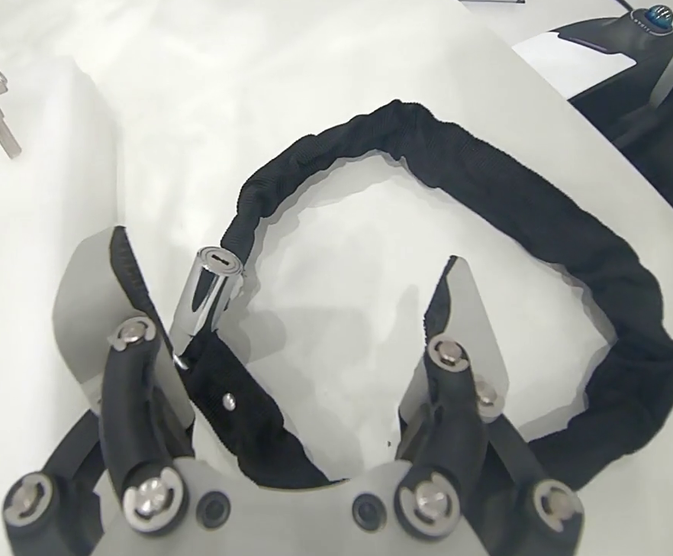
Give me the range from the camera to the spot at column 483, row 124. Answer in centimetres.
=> 21.6 cm
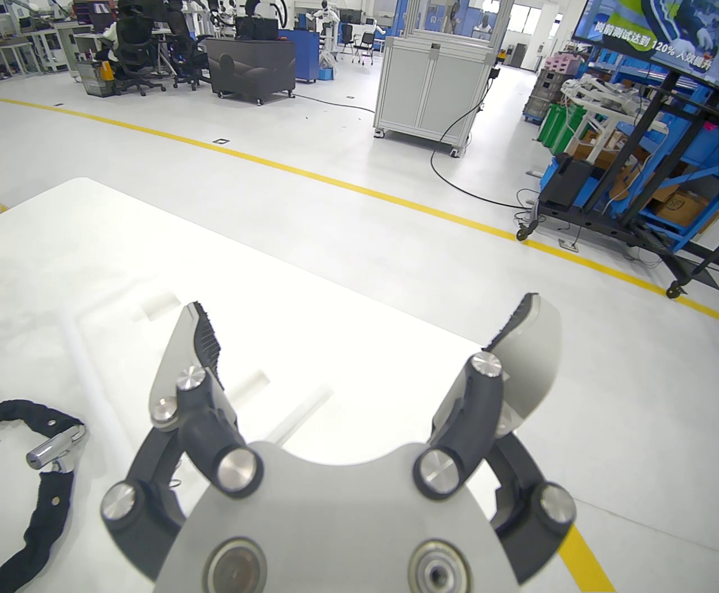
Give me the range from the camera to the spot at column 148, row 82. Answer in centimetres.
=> 359.5 cm
